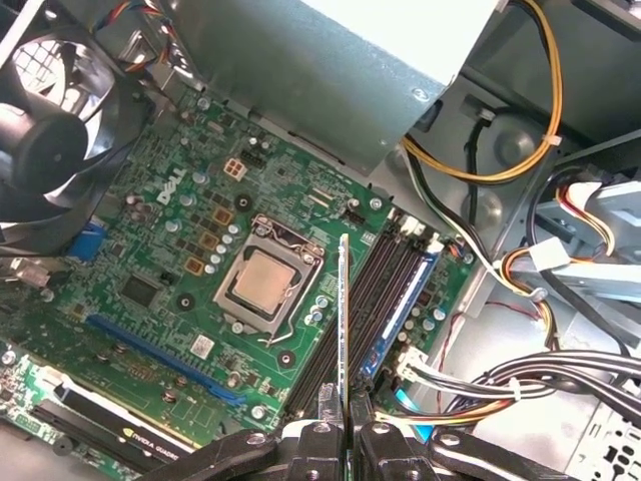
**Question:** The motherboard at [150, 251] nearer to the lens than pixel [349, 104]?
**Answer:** No

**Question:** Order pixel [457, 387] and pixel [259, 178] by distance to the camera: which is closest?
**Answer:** Pixel [457, 387]

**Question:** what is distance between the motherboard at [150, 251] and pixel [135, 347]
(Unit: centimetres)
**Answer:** 6.1 cm

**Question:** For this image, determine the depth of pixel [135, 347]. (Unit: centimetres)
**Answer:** 24.5 cm

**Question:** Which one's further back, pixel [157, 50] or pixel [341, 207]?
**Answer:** Pixel [341, 207]

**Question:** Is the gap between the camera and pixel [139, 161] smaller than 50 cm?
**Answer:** Yes

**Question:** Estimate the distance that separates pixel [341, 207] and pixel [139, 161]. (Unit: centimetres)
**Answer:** 13.6 cm

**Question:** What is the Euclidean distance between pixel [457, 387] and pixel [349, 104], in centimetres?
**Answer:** 16.1 cm

